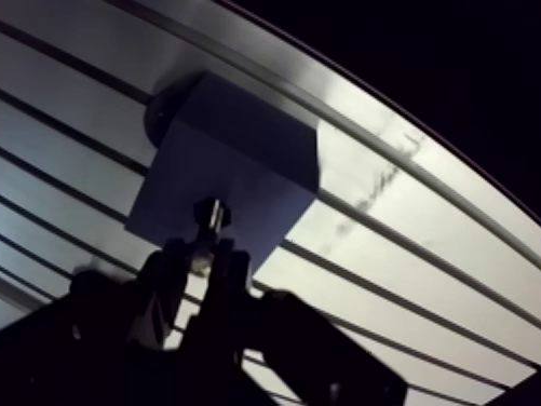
Question: depth check: the point at (187, 25) vs the point at (374, 266), which is farther
Answer: point at (374, 266)

Question: What is the distance between the camera and the point at (80, 208) (centimeters)? A rough figure will do.
Answer: 30

Question: Tell me the distance from the viewpoint to the point at (62, 180). Give it in centimeters. A rough figure will do.
Answer: 28

Question: Quick one: how much further out is the point at (215, 37) than the point at (162, 148) (centimeters)? A rough figure will do.
Answer: 4

Question: Please determine how far apart the point at (80, 208) and the point at (374, 266) are. Give it in centimeters. A rough figure will do.
Answer: 23

Question: What distance is the point at (241, 245) from the camera at (centimeters)? A rough figure will do.
Answer: 21

Question: Now find how far the point at (62, 180) is from the point at (187, 25). Give it in centimeters. A rough figure will do.
Answer: 15

